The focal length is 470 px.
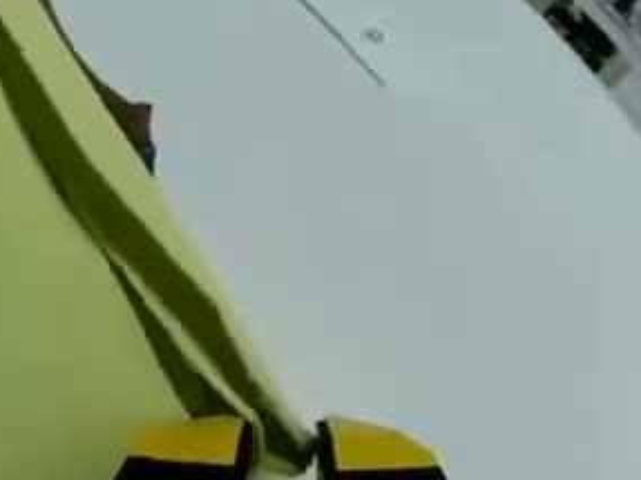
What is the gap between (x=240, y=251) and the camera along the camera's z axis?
6.10 inches

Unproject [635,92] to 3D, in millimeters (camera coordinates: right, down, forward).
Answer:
(1367, -582, 1633)

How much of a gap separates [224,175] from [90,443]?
0.338 ft

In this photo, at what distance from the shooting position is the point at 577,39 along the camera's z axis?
11.608ft

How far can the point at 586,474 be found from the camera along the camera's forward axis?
0.599ft

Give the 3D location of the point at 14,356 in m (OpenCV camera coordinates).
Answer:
(-0.079, 0.033, 0.103)

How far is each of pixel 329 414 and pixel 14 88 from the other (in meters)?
0.149

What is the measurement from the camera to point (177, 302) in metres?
0.123

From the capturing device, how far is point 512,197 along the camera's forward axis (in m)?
0.270

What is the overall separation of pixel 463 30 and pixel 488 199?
9.05 inches

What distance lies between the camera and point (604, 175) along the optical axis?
402 mm

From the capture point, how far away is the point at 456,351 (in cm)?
18.2

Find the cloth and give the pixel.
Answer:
(121, 117)

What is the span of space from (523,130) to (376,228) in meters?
0.213

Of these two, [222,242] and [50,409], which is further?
[222,242]

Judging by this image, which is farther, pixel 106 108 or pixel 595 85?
pixel 595 85

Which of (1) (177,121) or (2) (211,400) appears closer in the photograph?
(2) (211,400)

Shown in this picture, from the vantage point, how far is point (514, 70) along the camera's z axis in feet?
1.352
